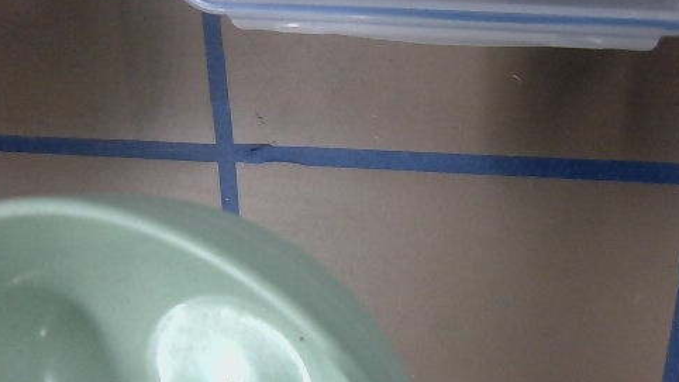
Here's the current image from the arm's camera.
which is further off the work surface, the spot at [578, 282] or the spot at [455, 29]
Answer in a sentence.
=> Of the spot at [578, 282] and the spot at [455, 29], the spot at [455, 29] is higher.
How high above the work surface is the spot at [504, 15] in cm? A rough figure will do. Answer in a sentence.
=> Measured up from the work surface, the spot at [504, 15] is at 8 centimetres.
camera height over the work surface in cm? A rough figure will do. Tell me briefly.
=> The camera is 32 centimetres above the work surface.
